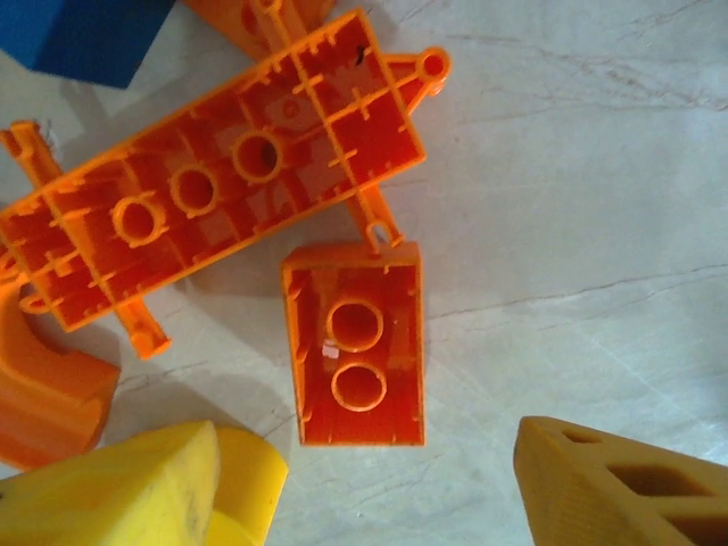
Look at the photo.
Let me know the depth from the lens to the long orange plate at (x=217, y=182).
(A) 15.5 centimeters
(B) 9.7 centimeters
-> B
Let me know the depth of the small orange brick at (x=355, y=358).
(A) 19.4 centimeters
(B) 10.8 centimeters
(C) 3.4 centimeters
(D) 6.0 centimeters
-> B
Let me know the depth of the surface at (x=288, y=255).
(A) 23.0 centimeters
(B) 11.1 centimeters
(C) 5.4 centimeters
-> B
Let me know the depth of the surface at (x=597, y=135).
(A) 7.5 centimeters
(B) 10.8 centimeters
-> B
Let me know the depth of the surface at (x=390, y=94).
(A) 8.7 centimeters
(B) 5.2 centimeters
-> A
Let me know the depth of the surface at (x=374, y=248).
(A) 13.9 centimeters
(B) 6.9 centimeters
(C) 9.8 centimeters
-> C
